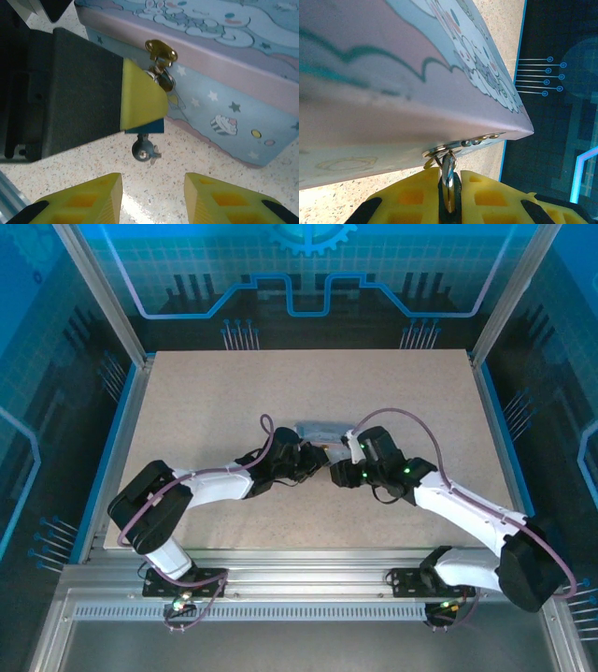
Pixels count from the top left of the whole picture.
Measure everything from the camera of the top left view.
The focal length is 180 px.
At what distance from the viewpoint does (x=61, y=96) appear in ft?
0.253

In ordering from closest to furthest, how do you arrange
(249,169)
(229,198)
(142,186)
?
(229,198), (249,169), (142,186)

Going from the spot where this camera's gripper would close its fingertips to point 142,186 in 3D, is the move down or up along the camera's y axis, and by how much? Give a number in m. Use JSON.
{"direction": "down", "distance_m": 0.051}

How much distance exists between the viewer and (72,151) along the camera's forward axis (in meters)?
0.263

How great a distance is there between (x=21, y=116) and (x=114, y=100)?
4.3cm

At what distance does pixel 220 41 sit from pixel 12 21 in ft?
0.323

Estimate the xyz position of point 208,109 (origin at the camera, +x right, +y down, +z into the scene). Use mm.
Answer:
(42, -3, 130)

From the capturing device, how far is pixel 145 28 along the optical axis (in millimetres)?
104

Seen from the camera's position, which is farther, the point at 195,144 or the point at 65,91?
the point at 195,144

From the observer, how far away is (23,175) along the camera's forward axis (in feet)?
0.942

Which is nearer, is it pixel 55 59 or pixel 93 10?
pixel 55 59

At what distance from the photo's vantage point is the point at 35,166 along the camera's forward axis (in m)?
0.282

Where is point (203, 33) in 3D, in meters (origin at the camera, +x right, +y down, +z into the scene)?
(0.029, -0.044, 0.100)

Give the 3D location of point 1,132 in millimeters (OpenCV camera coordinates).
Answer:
(-63, 8, 77)

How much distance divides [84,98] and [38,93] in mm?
22

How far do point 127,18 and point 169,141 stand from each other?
0.473 feet

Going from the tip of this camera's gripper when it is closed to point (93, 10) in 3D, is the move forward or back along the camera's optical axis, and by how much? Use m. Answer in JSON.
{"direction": "forward", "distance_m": 0.026}

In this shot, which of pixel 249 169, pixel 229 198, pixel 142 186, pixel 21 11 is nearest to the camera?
pixel 229 198

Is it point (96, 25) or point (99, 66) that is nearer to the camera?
point (99, 66)

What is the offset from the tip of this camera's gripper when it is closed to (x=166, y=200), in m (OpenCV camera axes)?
(0.017, 0.062, 0.110)

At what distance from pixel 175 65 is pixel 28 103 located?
0.083 metres

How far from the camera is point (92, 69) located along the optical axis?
82 millimetres

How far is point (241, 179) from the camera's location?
182 mm

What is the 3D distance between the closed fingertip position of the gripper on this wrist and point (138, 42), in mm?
83

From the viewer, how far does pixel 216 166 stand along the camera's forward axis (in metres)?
0.193

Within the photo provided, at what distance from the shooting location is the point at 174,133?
217 mm
